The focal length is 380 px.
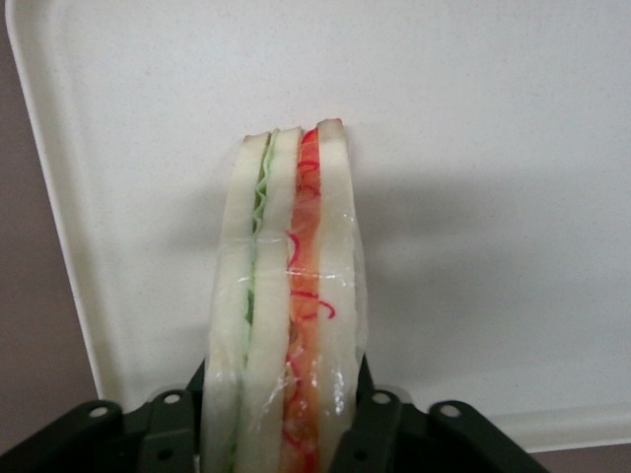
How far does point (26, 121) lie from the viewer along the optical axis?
0.173 metres

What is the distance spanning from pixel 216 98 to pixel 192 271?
8.4 centimetres

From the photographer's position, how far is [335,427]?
0.102m

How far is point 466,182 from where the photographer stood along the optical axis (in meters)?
0.190

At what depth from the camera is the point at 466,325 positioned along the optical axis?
0.692 ft

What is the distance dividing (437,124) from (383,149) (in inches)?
1.12

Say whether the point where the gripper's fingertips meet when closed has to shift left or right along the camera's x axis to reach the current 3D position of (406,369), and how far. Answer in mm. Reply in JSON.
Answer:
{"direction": "right", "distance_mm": 62}

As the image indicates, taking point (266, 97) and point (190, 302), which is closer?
point (266, 97)

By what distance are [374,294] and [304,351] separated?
9.8 cm

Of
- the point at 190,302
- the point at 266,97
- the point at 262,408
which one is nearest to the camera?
the point at 262,408

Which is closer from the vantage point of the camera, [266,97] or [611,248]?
[266,97]

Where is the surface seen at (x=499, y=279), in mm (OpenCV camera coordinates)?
(98, 20, 205)

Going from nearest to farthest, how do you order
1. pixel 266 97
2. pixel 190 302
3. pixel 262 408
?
pixel 262 408 → pixel 266 97 → pixel 190 302

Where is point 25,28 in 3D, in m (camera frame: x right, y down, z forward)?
(-0.121, -0.088, 0.158)

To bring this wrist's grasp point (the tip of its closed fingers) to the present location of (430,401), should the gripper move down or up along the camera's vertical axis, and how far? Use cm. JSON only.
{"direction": "down", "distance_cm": 4.1}

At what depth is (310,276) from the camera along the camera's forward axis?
0.121 m

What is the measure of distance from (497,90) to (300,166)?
104mm

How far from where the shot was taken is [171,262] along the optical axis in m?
0.189

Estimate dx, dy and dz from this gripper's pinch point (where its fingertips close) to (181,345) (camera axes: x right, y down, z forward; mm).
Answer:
(-60, 2, 37)

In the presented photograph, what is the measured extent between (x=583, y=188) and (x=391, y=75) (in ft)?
0.379

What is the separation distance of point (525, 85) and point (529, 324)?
0.418 ft

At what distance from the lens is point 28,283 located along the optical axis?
192 mm

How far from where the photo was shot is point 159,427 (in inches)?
3.96

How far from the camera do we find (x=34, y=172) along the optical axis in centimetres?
17.9

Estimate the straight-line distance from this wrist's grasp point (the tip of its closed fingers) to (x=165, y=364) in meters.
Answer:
0.081

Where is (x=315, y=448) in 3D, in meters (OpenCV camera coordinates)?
(-0.001, 0.055, 0.101)
